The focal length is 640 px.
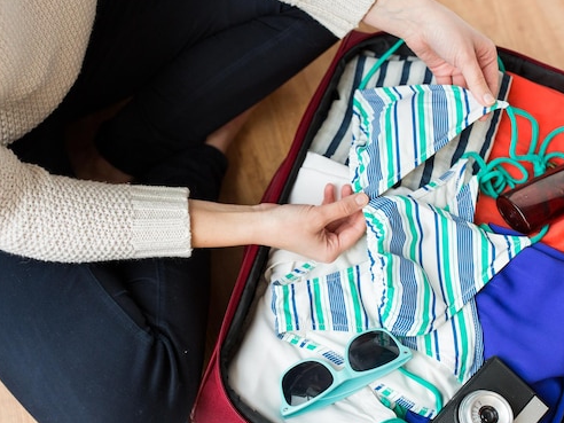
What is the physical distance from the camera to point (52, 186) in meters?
0.64

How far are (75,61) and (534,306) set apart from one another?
0.60 meters

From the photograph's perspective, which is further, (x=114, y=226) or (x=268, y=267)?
(x=268, y=267)

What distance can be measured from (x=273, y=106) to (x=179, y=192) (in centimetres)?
48

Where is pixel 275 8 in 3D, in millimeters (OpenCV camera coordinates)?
(-9, -284, 902)

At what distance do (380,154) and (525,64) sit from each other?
0.28m

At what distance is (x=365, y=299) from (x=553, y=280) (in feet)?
0.73

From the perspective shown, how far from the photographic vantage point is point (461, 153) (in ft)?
2.86

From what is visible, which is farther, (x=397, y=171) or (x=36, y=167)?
(x=397, y=171)

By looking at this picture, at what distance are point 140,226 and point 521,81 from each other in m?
0.57

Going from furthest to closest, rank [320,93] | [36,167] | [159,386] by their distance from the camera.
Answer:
[320,93]
[159,386]
[36,167]

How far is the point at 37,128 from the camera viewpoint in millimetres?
793

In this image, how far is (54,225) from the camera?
629 mm

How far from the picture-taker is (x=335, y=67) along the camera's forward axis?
3.08ft

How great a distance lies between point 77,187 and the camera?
0.65 m

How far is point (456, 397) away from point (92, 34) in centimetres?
66

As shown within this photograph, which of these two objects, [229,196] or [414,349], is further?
[229,196]

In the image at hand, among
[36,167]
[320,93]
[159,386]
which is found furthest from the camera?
[320,93]

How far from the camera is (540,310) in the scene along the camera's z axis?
2.47ft

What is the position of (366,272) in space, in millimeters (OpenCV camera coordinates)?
(102, 74, 778)

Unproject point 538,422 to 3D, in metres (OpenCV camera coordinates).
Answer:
(0.29, 0.24, 0.72)

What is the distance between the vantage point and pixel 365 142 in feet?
2.83

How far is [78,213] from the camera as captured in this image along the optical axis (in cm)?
64
